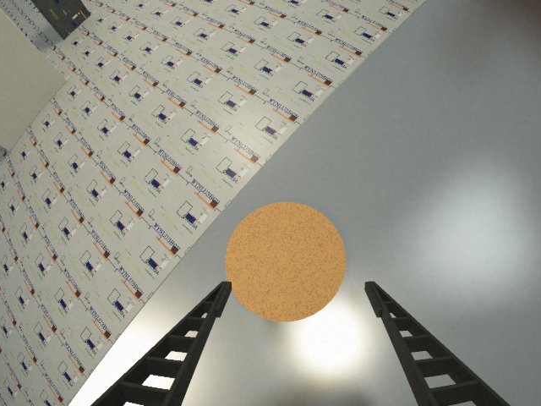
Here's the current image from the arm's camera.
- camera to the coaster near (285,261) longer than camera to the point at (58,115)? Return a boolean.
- false
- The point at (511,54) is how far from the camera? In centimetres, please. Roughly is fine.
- 27 centimetres.
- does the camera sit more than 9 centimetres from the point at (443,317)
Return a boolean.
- true
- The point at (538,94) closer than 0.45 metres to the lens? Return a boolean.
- true
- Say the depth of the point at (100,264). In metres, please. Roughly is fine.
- It's roughly 0.94 metres from the lens.
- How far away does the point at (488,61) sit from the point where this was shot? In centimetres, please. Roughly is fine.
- It's about 27 centimetres away.
